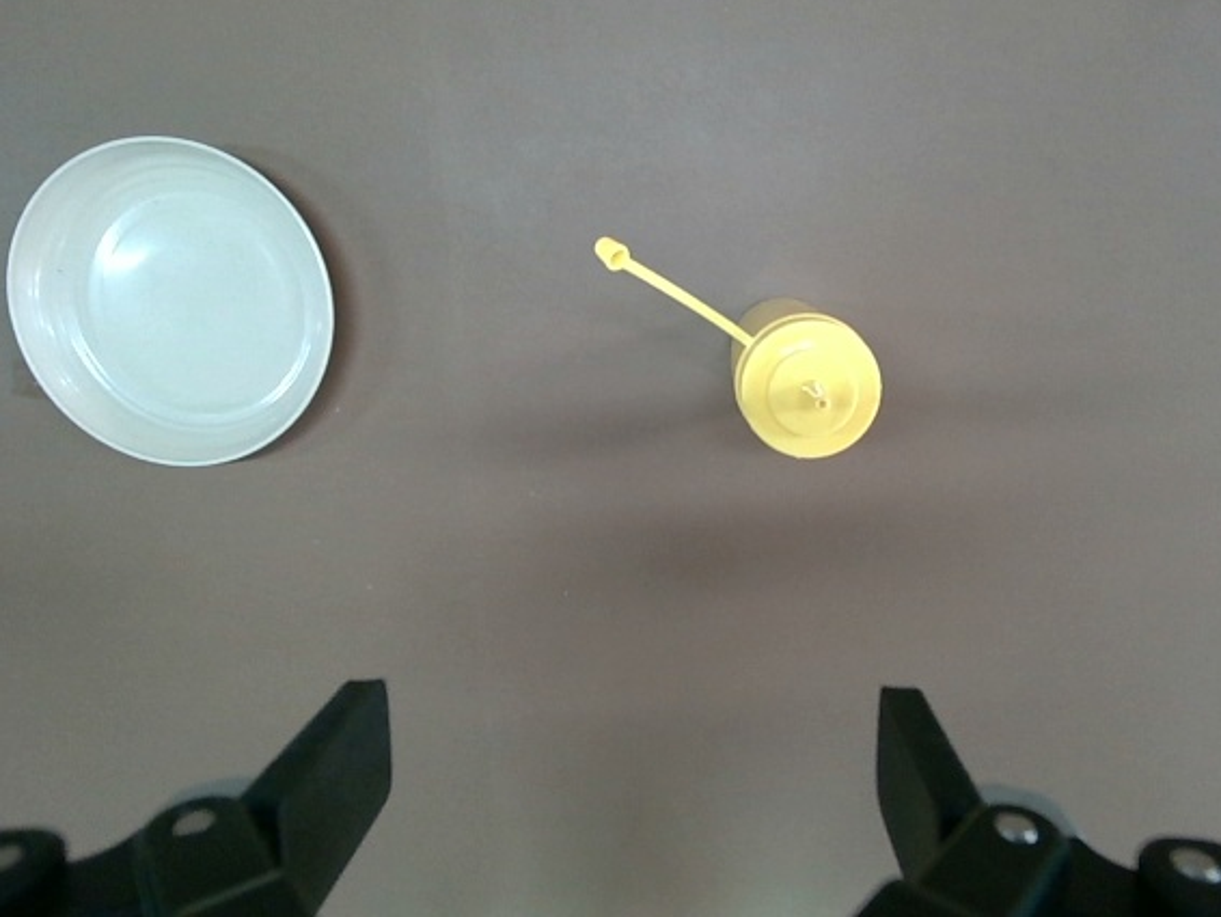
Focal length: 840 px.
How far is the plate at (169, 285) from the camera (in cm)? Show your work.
Real span ≈ 19.9 cm
Opposite edges: (49, 179), (291, 422)
Span in the image = √((291 - 49)² + (422 - 179)²) = 343 px
Distance = focal length · real span / span in the image = 840 · 19.9 / 343 = 48.7 cm
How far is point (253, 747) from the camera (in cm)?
57.9
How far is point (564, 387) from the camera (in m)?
0.529
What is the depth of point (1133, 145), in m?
0.497
